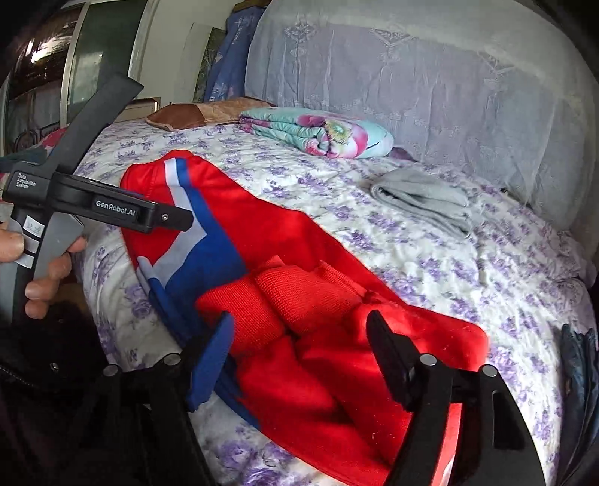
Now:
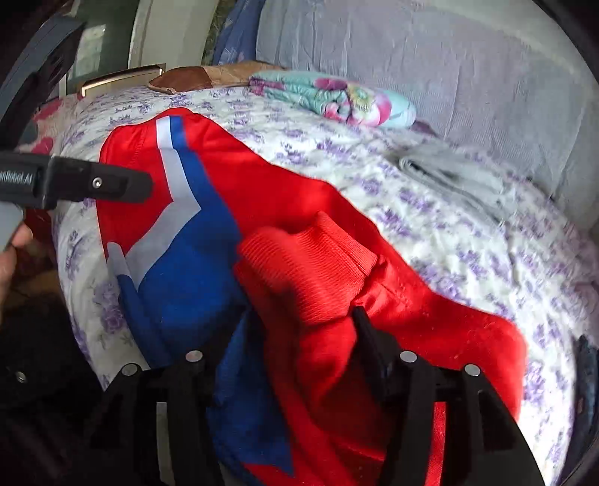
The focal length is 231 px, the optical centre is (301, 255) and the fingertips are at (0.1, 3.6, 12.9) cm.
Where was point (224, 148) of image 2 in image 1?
[221, 186]
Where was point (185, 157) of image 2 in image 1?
[190, 193]
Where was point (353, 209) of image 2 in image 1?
[323, 233]
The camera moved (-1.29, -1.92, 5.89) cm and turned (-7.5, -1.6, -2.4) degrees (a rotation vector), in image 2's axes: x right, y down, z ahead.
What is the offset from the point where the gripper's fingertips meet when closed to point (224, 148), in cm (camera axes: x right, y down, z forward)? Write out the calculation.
Same point in image 1: (221, 186)
Lens distortion: too large to triangulate
Estimated depth ≈ 22.1 cm
Right of the camera ≈ -8.3 cm
Down from the camera ≈ -11.5 cm
Offset = (right, down, depth) − fingertips = (-8.3, -11.5, 22.1) − (0.1, 3.6, 12.9) = (-8.4, -15.1, 9.2) cm
Between the fingers? no
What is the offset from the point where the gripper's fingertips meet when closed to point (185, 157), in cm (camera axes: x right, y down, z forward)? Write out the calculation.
Same point in image 1: (190, 193)
Lens distortion: too large to triangulate
Estimated depth ≈ 19.6 cm
Right of the camera ≈ -11.7 cm
Down from the camera ≈ -9.9 cm
Offset = (right, down, depth) − fingertips = (-11.7, -9.9, 19.6) − (0.1, 3.6, 12.9) = (-11.8, -13.5, 6.7) cm
Between the fingers? no
